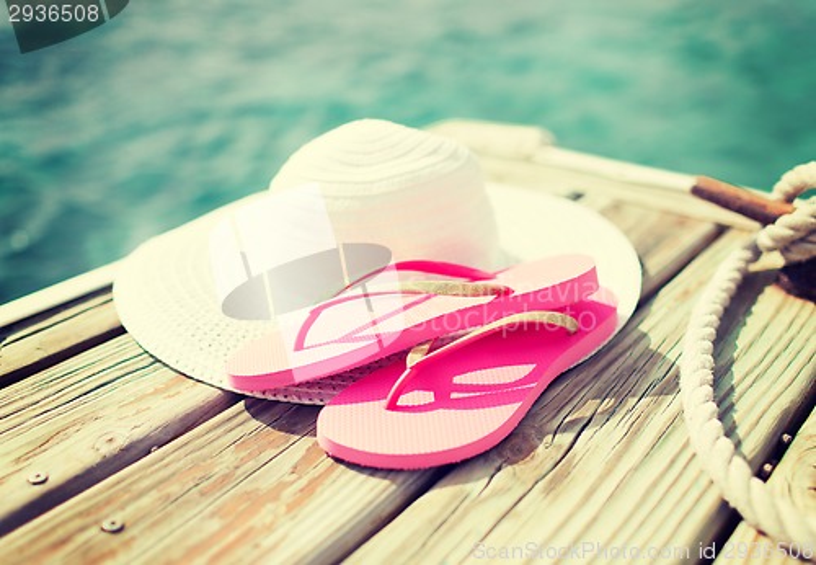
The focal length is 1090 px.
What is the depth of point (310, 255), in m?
0.789
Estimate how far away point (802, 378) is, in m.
0.739
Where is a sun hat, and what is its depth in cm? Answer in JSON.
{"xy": [359, 208], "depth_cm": 77.8}
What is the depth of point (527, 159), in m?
1.157
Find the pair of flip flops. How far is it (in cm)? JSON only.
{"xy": [446, 356], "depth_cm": 74.4}
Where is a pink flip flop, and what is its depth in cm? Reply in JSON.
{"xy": [403, 317], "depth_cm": 74.2}
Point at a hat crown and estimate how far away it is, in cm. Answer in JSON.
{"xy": [399, 191], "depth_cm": 78.3}
